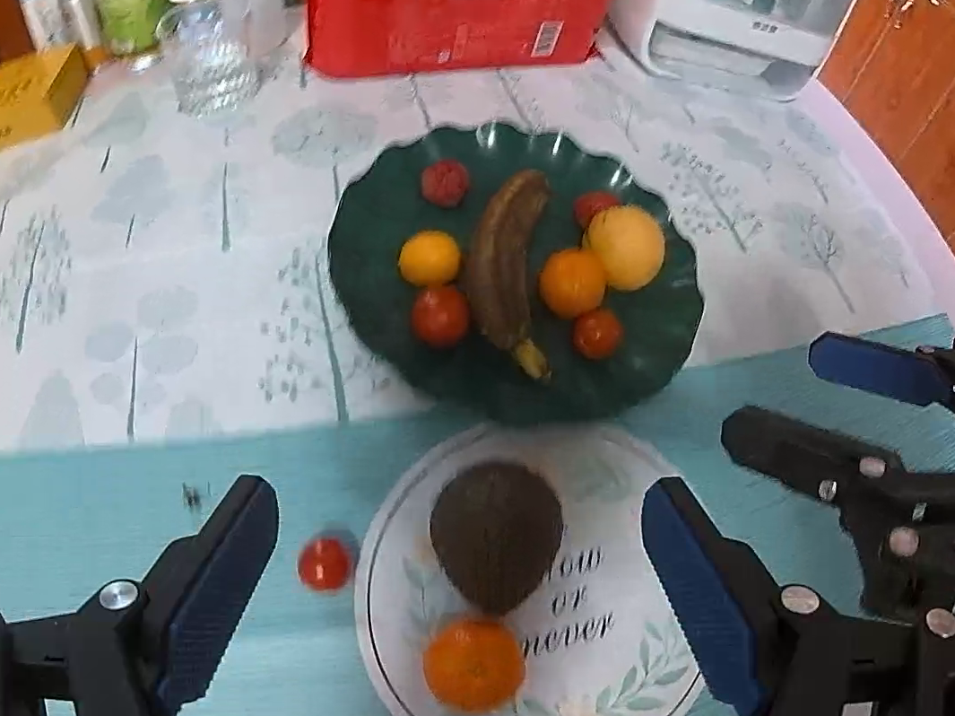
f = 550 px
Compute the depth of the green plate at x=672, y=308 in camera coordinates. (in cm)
It's about 34 centimeters away.
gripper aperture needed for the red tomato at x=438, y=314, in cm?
About 3 centimeters, judging by the image.
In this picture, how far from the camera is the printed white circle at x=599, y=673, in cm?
About 24 centimeters from the camera.
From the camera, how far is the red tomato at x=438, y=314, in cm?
I'd say 30 centimeters.
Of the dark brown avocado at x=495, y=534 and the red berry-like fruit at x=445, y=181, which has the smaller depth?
The dark brown avocado is nearer the lens.
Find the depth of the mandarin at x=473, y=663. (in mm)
209 millimeters from the camera.
